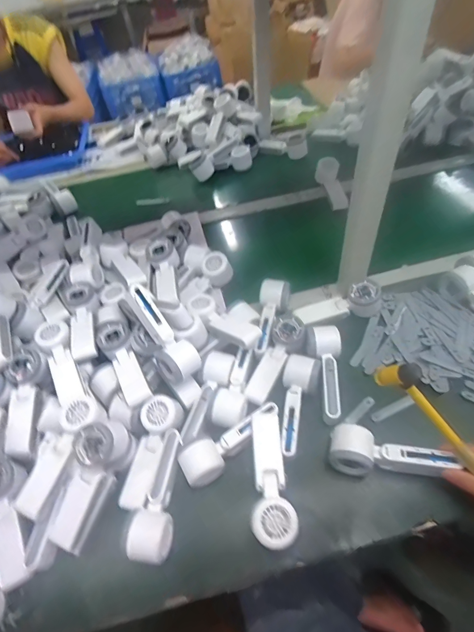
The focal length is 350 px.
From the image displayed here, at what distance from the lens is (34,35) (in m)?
1.16

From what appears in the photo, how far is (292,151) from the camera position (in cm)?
104.5

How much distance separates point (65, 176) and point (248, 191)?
0.59m

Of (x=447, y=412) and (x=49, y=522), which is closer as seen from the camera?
(x=49, y=522)

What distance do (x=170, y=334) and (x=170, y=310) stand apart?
0.123 feet

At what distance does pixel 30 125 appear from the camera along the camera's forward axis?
40.56 inches

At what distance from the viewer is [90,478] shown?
476 mm

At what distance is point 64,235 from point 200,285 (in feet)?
1.28

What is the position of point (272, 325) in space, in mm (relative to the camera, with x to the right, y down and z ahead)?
(64, 17, 627)

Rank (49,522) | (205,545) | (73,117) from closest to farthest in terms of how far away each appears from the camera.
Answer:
(49,522) < (205,545) < (73,117)

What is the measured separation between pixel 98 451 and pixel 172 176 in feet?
2.90

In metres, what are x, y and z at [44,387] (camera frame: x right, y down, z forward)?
(-0.314, 0.116, 0.564)

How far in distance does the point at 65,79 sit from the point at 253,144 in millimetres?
745

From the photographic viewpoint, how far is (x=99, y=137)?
1.23 m

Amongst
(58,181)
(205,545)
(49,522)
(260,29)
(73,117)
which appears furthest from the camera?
(73,117)

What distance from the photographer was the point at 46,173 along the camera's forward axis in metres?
1.08

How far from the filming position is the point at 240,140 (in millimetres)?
1043

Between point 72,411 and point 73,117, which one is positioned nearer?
point 72,411

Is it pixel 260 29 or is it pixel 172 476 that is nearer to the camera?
pixel 172 476

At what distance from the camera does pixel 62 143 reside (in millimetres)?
1200

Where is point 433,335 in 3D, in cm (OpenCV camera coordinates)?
(34.8, 3.5, 62.1)

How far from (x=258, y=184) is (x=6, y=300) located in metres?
0.88

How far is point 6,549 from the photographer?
0.47 metres
